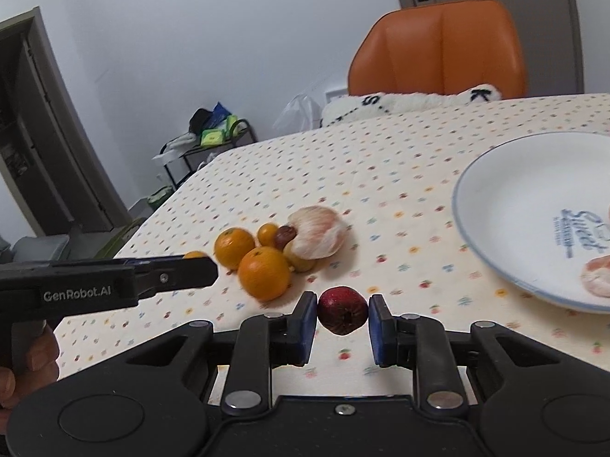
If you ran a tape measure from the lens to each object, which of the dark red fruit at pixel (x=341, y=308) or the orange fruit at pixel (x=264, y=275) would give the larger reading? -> The orange fruit.
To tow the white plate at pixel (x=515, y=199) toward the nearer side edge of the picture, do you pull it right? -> Yes.
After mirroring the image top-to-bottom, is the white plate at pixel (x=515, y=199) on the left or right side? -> Right.
